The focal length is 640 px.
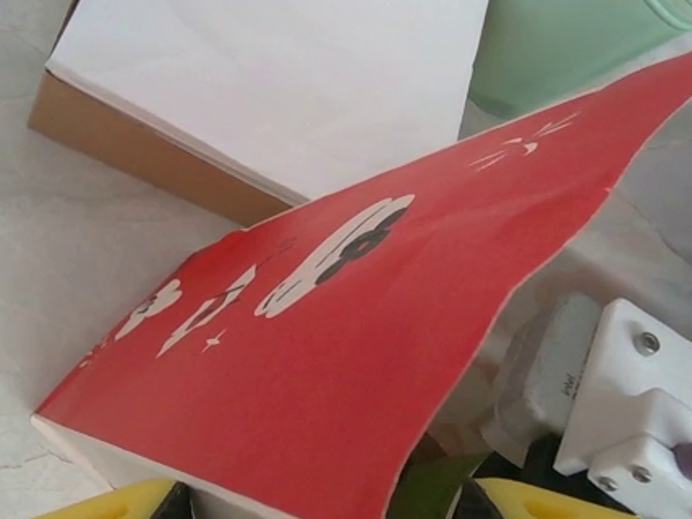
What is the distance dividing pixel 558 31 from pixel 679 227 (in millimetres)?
256

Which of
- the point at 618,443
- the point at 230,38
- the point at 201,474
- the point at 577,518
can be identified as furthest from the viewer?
the point at 230,38

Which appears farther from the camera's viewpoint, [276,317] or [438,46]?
[438,46]

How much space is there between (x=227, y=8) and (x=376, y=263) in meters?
0.215

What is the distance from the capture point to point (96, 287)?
0.966 feet

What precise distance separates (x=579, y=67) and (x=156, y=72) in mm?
272

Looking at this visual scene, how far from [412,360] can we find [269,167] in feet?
0.708

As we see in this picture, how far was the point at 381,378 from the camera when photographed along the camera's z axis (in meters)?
0.085

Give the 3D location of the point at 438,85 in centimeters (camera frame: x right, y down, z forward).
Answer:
(5.1, -9.6, 35.6)

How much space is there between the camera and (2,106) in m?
0.287

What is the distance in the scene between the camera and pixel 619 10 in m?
0.361

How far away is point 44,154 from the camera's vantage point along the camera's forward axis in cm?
29.3

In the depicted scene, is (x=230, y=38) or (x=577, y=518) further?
(x=230, y=38)

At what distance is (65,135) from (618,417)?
260 mm

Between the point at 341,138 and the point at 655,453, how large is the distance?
22.6cm

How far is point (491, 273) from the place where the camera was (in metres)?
0.089

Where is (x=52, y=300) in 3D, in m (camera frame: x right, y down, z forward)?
(-0.133, 0.019, 0.283)

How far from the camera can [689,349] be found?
0.497 feet

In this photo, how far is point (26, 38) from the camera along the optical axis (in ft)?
0.980

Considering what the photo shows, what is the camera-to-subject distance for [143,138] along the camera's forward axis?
0.898 ft

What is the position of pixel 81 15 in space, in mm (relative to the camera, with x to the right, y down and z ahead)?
(-106, -98, 252)

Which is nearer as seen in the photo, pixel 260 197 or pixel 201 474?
pixel 201 474

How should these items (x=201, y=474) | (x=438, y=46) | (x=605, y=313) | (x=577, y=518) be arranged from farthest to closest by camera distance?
(x=438, y=46), (x=605, y=313), (x=201, y=474), (x=577, y=518)
